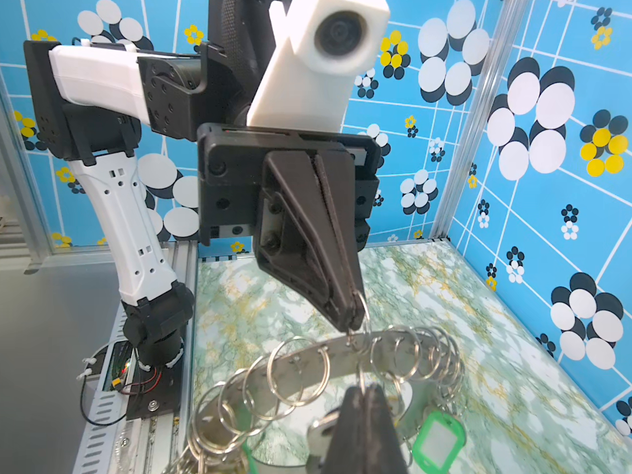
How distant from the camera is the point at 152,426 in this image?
51.9 cm

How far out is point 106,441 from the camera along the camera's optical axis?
50.3cm

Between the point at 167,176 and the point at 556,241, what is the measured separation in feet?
2.769

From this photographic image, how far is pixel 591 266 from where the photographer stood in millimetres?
601

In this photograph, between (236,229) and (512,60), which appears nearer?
(236,229)

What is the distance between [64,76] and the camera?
36.5 centimetres

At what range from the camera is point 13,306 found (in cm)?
67.0

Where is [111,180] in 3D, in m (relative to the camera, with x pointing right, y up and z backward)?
(-0.244, 0.067, -0.439)

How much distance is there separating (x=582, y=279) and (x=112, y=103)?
0.809 m

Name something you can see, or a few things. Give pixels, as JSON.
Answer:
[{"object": "key", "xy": [323, 431]}, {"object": "green tag", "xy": [438, 439]}]

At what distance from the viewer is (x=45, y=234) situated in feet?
2.459

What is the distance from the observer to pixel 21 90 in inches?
24.63

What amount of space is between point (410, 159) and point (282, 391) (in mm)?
824

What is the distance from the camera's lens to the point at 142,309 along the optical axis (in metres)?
0.503

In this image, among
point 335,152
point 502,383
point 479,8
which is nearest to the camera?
point 335,152

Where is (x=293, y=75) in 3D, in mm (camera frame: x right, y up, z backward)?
(-9, 67, -145)

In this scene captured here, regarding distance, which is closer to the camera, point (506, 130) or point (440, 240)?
point (506, 130)

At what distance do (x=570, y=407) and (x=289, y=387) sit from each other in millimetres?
694
